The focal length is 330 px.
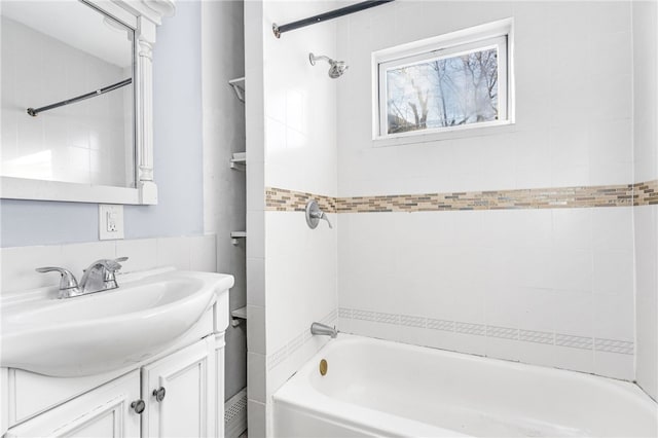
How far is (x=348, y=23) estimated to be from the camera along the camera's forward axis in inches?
81.4

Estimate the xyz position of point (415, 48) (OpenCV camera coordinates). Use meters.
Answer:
(0.53, -1.03, 1.97)

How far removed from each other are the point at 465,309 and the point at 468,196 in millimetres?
621

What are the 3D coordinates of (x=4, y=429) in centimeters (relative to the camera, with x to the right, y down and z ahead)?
(-54, 35, 54)

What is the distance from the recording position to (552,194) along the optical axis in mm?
1614

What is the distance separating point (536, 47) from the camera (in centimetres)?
164

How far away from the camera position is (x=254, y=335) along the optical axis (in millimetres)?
1420

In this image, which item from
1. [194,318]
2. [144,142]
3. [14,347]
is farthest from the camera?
[144,142]

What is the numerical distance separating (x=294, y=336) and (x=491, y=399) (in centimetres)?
107

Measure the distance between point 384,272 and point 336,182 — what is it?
0.64m

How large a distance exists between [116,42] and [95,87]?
185 millimetres

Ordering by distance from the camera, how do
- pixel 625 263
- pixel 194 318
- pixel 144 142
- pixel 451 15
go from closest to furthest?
pixel 194 318 < pixel 144 142 < pixel 625 263 < pixel 451 15

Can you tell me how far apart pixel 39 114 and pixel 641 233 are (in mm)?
2250

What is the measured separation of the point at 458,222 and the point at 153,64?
159 centimetres

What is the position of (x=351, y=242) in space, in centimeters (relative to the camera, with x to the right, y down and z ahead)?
(14, 15, 206)

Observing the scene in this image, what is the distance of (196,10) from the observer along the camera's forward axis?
53.9 inches

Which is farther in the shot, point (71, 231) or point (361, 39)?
point (361, 39)

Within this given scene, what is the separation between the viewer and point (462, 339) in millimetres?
1802

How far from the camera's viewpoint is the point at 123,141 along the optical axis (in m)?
1.08

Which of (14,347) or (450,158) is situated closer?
(14,347)

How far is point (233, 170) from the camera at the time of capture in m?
1.58

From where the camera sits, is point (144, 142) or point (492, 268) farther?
point (492, 268)

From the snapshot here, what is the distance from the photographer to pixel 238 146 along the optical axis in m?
1.60
